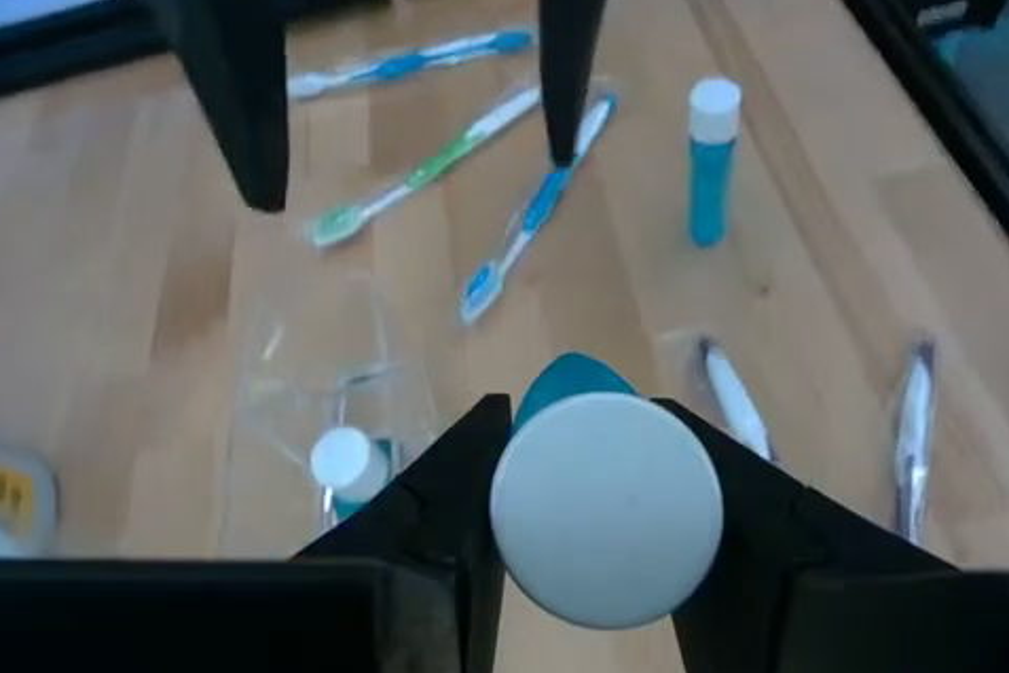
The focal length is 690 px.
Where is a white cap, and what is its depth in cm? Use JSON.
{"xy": [606, 492], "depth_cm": 6.7}
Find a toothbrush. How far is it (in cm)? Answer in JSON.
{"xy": [485, 288], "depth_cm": 37.1}
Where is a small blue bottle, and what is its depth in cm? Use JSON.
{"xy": [713, 98], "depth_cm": 30.7}
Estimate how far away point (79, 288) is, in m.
0.448
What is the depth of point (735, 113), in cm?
30.7
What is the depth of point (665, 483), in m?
0.067
